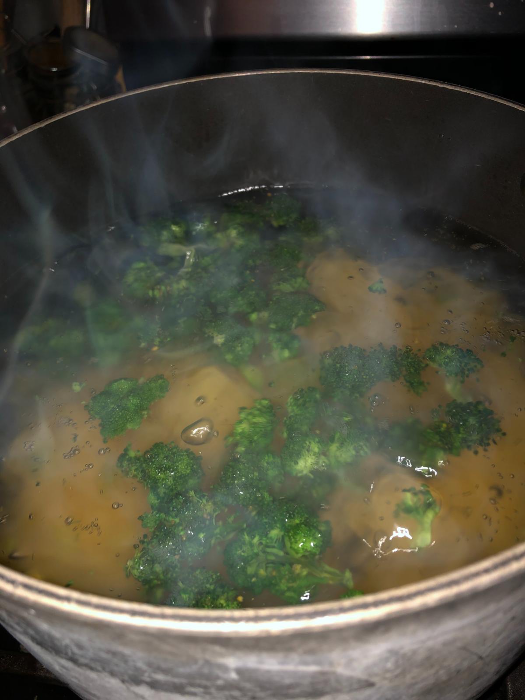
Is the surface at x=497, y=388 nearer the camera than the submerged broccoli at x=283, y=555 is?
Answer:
No.
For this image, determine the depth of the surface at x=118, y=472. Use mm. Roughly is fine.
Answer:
353
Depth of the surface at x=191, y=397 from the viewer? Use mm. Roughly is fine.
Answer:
377
